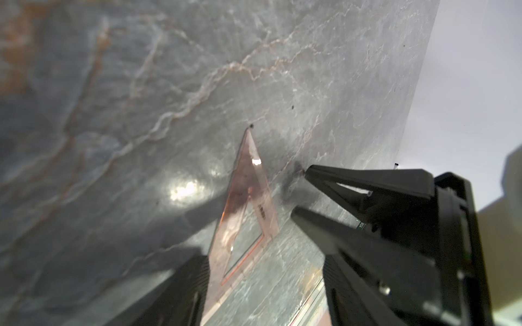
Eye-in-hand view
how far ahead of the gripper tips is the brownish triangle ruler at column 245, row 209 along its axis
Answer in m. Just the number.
0.024

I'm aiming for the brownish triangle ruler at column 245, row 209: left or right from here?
left

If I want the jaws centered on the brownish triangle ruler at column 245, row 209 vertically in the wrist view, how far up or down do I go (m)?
up: 0.014

